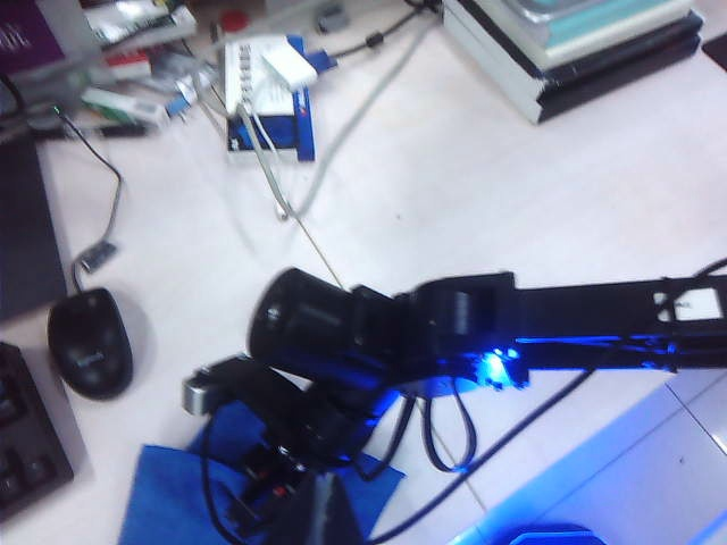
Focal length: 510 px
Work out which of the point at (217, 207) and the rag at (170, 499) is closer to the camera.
rag at (170, 499)
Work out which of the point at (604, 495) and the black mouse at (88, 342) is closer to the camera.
black mouse at (88, 342)
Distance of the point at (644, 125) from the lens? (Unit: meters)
0.666
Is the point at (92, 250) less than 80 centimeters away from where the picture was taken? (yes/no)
Yes.
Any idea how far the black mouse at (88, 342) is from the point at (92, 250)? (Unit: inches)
4.5
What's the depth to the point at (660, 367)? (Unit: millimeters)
255
